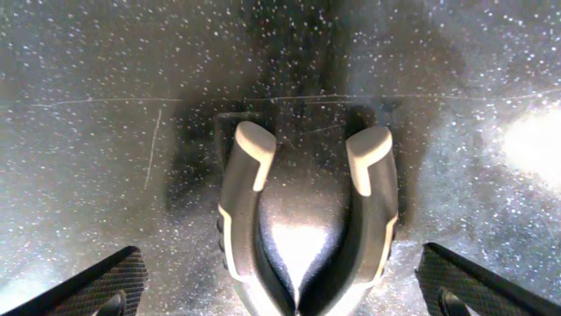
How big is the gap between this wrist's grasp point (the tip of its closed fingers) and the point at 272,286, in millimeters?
10

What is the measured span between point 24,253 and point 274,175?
0.108 meters

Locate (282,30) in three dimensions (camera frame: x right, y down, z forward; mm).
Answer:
(2, -36, 79)

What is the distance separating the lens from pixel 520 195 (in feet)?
0.322

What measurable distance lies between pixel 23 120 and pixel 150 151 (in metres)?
0.041

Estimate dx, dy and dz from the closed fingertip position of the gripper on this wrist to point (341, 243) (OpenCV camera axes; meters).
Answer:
(0.025, -0.004, 0.012)

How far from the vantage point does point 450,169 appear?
0.095m

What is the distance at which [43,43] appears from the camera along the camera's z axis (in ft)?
0.267

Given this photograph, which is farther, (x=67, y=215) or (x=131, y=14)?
(x=67, y=215)

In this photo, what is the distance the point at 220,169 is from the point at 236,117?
0.019 metres

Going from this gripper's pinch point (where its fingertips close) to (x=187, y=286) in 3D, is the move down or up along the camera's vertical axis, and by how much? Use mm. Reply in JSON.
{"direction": "down", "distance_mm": 18}

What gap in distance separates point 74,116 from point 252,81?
59 millimetres

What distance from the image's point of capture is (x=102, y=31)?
8.0 cm

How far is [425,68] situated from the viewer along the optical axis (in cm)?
8.2

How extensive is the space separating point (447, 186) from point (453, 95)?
32 millimetres

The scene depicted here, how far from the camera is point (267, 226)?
0.106 meters

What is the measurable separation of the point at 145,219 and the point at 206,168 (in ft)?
0.110

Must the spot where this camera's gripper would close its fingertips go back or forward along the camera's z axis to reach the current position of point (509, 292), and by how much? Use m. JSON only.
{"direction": "back", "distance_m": 0.033}

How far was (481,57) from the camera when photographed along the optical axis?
8.0cm

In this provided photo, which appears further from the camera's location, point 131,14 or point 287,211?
point 287,211

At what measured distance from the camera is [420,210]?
0.102 m

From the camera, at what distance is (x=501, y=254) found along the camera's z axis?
4.29 inches

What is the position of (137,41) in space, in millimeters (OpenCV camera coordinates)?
(-39, -33, 81)

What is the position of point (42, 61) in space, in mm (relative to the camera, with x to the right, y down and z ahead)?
(-69, -29, 84)
